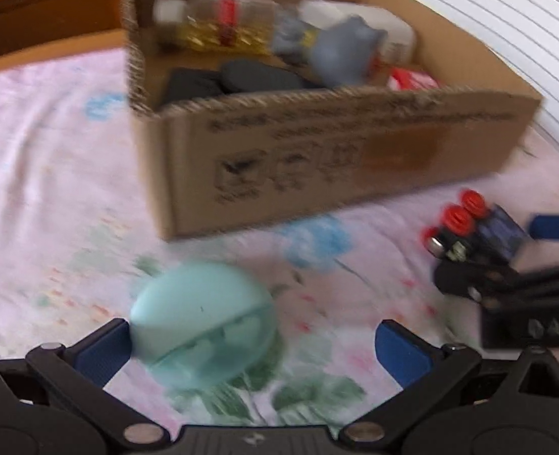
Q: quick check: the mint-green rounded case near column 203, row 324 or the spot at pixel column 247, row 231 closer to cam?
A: the mint-green rounded case near column 203, row 324
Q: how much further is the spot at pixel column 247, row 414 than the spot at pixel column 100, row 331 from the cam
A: approximately 2.2 cm
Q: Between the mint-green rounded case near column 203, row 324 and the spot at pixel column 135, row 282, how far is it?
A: approximately 4.7 cm
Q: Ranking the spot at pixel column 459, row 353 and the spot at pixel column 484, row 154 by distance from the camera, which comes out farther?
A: the spot at pixel column 484, row 154
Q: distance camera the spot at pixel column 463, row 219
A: approximately 17.9 cm
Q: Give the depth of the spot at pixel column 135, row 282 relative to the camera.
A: approximately 15.8 cm
